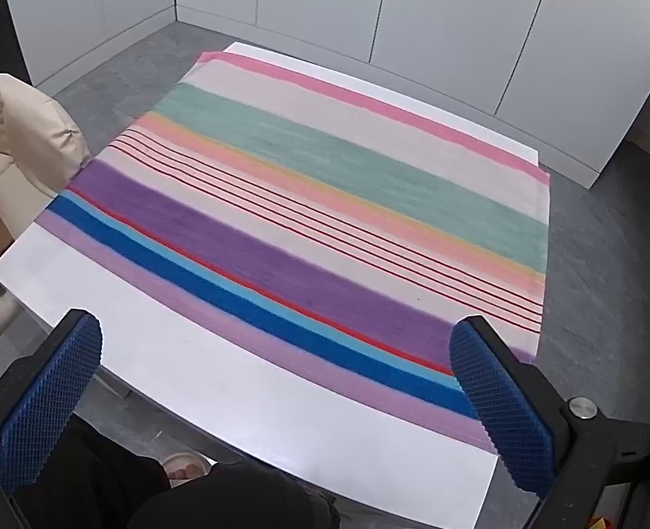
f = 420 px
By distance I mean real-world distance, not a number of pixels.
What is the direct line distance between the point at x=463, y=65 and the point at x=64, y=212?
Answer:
about 119.1 centimeters
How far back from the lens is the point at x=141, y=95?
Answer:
about 119.0 centimeters
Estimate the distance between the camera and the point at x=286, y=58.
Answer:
about 61.1 centimeters
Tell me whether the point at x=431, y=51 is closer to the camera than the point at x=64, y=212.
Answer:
no
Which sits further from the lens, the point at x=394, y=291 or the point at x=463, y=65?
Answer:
the point at x=463, y=65
